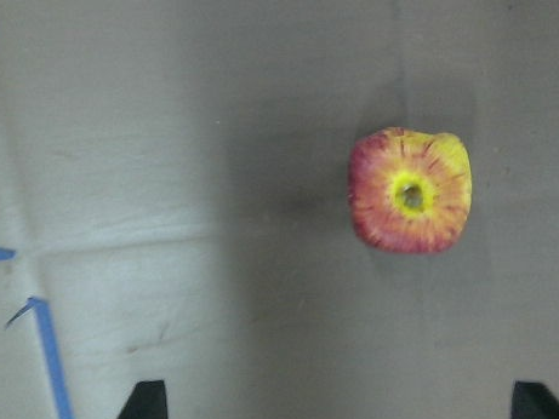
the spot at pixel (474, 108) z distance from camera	321 mm
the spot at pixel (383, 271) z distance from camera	343 mm
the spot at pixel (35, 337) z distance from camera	355 mm
